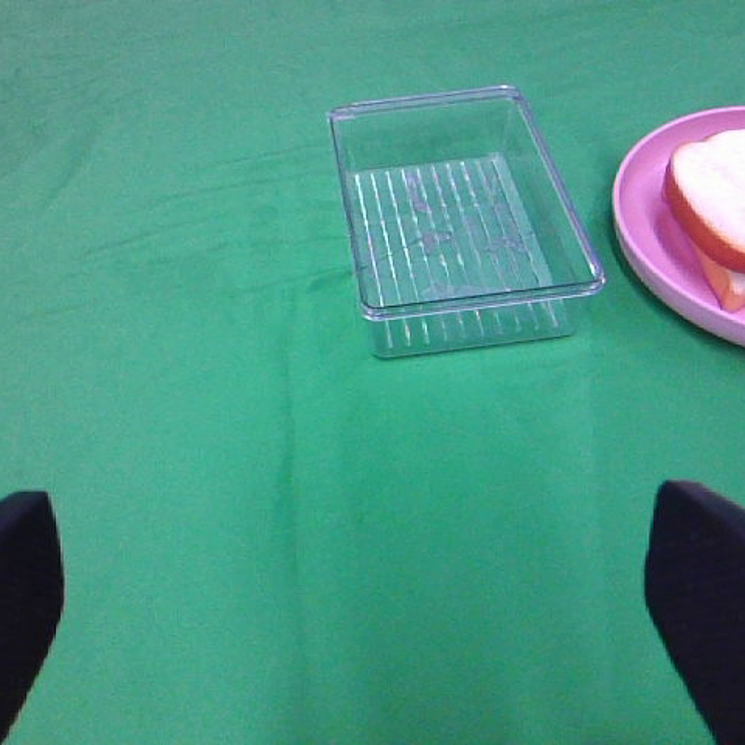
fingertips → the crust at (730, 255) ... 39cm
